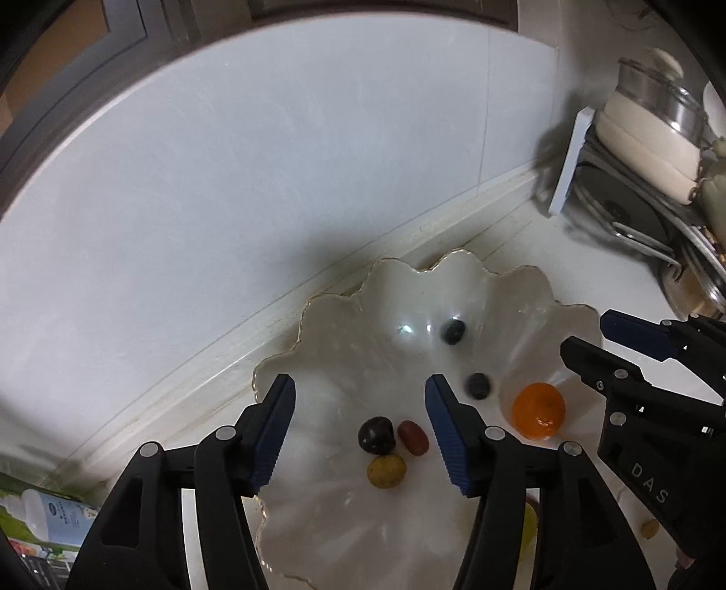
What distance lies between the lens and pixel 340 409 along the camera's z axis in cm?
20.6

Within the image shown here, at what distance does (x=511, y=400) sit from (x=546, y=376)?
0.119ft

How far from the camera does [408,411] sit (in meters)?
0.207

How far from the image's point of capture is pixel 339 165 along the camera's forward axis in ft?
0.544

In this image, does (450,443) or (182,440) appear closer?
(450,443)

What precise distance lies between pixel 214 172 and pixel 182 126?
1.32 inches

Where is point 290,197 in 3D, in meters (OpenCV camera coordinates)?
(-0.044, -0.070, 0.162)

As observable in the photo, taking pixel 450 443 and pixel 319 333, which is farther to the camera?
pixel 319 333

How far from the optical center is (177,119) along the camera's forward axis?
88mm

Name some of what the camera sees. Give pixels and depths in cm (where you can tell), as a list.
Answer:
- dark grape (375, 434): 18.0 cm
- white bottle (50, 513)
- red fruit (412, 436): 18.4 cm
- cream pot (643, 123)
- white shell-shaped bowl (317, 303): 19.8 cm

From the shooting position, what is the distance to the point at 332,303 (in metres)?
0.203

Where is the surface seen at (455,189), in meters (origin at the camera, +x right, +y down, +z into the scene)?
(0.097, -0.121, 0.255)

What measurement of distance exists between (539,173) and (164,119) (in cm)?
44.5

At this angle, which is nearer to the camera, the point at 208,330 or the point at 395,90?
the point at 395,90

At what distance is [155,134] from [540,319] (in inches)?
11.07

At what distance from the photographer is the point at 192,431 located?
220 mm

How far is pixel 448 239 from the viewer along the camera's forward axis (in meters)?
0.279

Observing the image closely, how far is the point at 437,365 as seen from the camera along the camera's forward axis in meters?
0.224
